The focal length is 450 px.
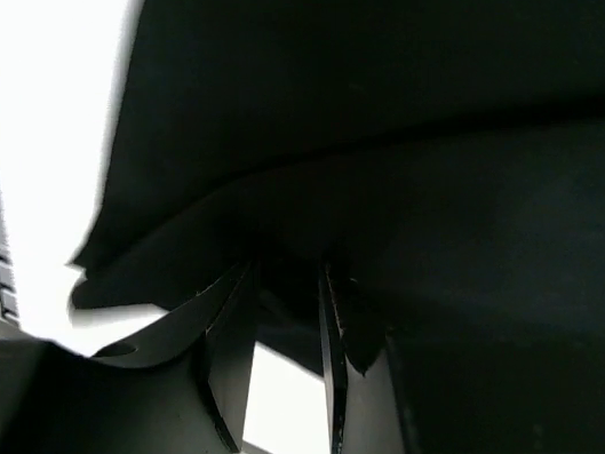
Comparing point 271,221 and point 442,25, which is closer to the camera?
point 442,25

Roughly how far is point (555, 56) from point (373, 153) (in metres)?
0.047

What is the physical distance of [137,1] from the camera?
0.379 feet

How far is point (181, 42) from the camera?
119 millimetres

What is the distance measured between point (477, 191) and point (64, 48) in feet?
0.416

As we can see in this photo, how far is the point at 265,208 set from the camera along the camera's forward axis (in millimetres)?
143

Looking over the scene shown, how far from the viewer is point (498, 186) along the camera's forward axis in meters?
0.117

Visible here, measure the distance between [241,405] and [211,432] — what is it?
0.125ft

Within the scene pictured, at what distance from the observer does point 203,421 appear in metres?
0.076

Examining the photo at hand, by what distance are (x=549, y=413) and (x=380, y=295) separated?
122mm

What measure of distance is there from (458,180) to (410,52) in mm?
36

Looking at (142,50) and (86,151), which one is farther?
(86,151)

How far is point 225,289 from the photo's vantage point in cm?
11.2

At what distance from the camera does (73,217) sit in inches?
7.22

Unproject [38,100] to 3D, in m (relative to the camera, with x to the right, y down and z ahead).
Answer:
(-0.089, -0.043, 0.149)

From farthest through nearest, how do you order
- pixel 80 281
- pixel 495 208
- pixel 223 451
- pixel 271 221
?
pixel 80 281 → pixel 271 221 → pixel 495 208 → pixel 223 451

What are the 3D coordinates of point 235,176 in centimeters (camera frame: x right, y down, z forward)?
(-2.1, -1.6, 14.2)

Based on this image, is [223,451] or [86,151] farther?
[86,151]

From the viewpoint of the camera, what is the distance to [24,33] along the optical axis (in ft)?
0.439

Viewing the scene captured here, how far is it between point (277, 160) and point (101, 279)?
0.110 meters

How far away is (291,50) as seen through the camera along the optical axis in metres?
0.111

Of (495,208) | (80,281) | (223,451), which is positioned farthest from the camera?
(80,281)

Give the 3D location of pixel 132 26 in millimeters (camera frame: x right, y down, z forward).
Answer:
(-46, -55, 121)
